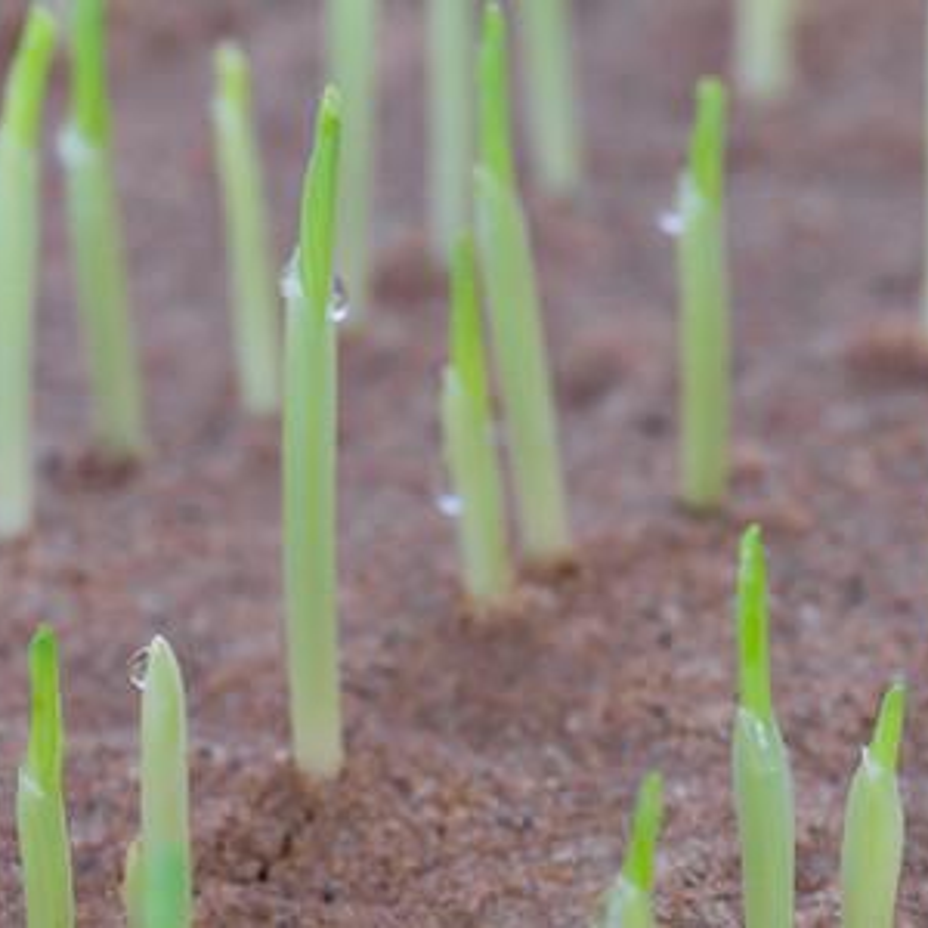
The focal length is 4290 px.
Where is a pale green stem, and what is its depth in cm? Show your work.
Location: (245, 236)
Edge pixels: (227, 47), (264, 412)
Apparent size = √((264 − 227)² + (412 − 47)²) = 367 px
Real size ≈ 3.0 cm
Distance = focal length × real size ÷ apparent size = 4290 × 3.0 ÷ 367 = 35.1 cm
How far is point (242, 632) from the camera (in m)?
0.329
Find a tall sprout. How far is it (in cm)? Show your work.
Location: (313, 459)
Edge pixels: (313, 774), (332, 88)
Apparent size = √((332 − 313)² + (774 − 88)²) = 686 px
Real size ≈ 4.6 cm
Distance = focal length × real size ÷ apparent size = 4290 × 4.6 ÷ 686 = 28.8 cm
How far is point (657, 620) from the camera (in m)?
0.326
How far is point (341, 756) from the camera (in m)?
0.304
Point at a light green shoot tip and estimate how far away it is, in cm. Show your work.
Location: (320, 205)
Edge pixels: (313, 310), (329, 88)
Apparent size = √((329 − 313)² + (310 − 88)²) = 223 px
Real size ≈ 1.4 cm
Distance = focal length × real size ÷ apparent size = 4290 × 1.4 ÷ 223 = 26.9 cm
